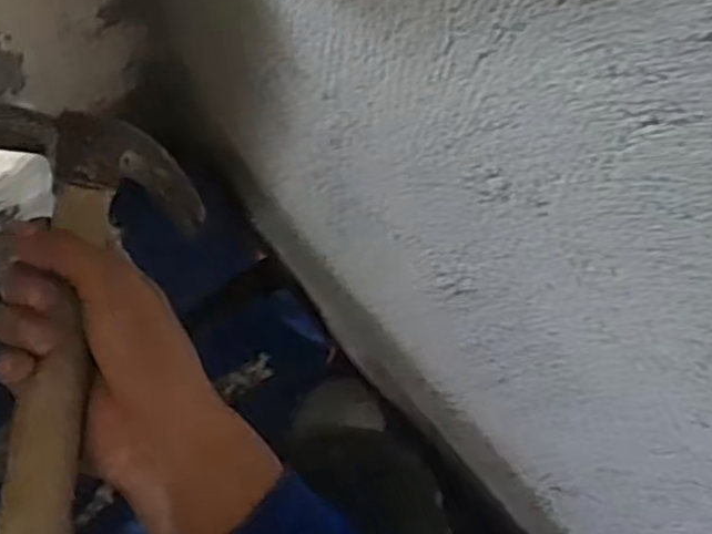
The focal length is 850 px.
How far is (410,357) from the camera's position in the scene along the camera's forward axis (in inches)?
29.11

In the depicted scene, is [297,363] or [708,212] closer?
[708,212]

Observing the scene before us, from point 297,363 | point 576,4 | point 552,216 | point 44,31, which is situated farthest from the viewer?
point 297,363

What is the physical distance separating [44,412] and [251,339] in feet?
1.87

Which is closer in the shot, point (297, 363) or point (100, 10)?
point (100, 10)

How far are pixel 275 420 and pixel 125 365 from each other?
594 millimetres

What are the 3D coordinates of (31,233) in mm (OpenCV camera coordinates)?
(-154, -16, 382)

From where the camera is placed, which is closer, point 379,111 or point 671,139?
point 671,139

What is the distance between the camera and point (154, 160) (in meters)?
0.44

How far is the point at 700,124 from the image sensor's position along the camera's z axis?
12.13 inches

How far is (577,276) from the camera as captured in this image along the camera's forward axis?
0.44 metres

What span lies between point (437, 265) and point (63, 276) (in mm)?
266

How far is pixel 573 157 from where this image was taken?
0.38 meters

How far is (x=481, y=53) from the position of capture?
37.3 cm

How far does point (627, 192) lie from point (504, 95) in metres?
0.07

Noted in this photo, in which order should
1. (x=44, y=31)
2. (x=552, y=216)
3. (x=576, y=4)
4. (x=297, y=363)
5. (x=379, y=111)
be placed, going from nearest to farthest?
(x=576, y=4)
(x=552, y=216)
(x=379, y=111)
(x=44, y=31)
(x=297, y=363)

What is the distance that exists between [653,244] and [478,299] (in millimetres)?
190

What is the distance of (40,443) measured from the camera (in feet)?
1.14

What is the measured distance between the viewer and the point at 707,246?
350 millimetres

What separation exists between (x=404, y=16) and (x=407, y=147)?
102 millimetres

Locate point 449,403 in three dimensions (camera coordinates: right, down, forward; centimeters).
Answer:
(7.3, 11.2, 73.7)

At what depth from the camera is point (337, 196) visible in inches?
24.57

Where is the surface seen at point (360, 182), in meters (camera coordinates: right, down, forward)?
(0.002, -0.057, 0.573)
